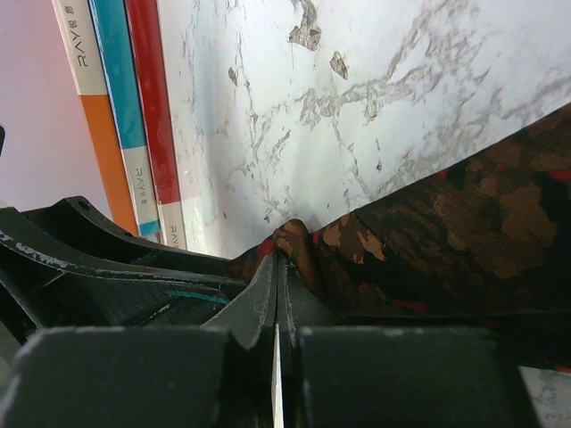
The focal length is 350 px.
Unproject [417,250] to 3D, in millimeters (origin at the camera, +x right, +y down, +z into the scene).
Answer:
(34, 9, 89)

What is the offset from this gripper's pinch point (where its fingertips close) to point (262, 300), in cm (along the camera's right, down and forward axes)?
(-0.4, 0.3, -5.4)

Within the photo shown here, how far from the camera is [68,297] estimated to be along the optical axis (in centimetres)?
15.8

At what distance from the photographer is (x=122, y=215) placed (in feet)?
1.077

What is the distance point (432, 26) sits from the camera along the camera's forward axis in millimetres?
77

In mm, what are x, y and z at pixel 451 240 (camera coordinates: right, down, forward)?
(39, 6, 80)

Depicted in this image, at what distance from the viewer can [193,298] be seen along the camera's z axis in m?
0.164

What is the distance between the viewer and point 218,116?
7.83 inches

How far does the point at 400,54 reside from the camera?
8.6 cm

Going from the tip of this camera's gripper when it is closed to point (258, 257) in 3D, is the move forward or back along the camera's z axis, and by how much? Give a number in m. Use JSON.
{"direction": "forward", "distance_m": 0.021}

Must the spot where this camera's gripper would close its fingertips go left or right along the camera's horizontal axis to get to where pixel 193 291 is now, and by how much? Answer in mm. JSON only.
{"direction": "left", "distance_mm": 41}

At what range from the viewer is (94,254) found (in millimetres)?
200

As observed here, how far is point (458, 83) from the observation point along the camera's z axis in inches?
2.97

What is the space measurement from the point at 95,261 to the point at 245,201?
0.080 metres

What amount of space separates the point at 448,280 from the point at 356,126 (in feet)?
0.168

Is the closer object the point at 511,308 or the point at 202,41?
the point at 511,308

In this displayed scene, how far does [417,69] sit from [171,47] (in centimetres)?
20.9

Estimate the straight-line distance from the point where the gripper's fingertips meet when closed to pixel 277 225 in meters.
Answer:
0.026

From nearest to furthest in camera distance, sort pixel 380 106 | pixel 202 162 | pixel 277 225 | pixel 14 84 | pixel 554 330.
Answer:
1. pixel 554 330
2. pixel 380 106
3. pixel 277 225
4. pixel 202 162
5. pixel 14 84

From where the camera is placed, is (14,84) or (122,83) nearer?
(122,83)

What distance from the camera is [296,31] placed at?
119 millimetres

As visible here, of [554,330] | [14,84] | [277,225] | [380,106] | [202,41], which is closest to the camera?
[554,330]

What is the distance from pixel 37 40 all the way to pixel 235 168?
368 mm

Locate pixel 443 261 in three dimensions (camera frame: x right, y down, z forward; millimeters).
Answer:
(38, 11, 83)

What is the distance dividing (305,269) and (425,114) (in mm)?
68

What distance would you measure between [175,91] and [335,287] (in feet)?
0.672
